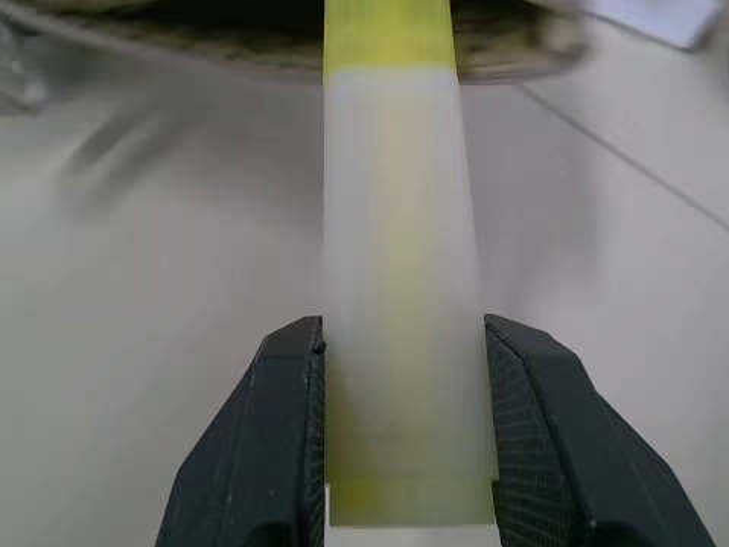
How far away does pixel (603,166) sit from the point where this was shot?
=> 26.1 centimeters.
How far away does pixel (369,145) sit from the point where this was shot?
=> 9.8 centimeters.
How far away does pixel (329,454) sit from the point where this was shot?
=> 8.2 centimeters.
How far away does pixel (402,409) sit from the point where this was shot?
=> 8.3 centimeters.
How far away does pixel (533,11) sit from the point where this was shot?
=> 12.3 centimeters.
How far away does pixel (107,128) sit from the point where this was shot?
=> 20.7 centimeters.
